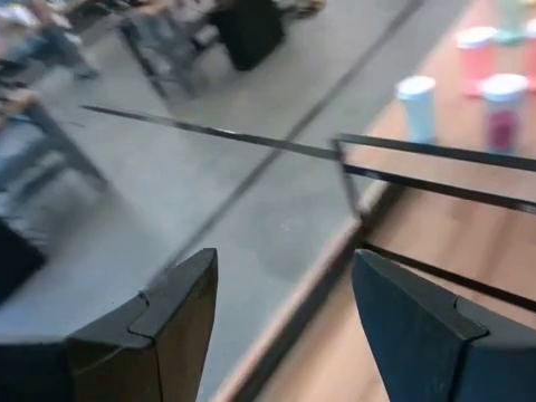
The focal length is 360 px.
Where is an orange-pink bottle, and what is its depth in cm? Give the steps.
Position in the image: (476, 38)
Opposite edges: (477, 27), (477, 95)
Apparent size = 95 - 27 = 68 px
Actual size: about 6.2 cm
Depth = focal length * actual size / apparent size = 360 * 6.2 / 68 = 32.8 cm
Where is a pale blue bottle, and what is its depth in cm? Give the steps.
Position in the image: (414, 88)
Opposite edges: (415, 76), (415, 142)
Apparent size = 142 - 76 = 66 px
Actual size: about 5.9 cm
Depth = focal length * actual size / apparent size = 360 * 5.9 / 66 = 32.2 cm
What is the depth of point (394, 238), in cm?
45.2
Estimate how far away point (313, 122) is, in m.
2.36
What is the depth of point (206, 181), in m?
2.36
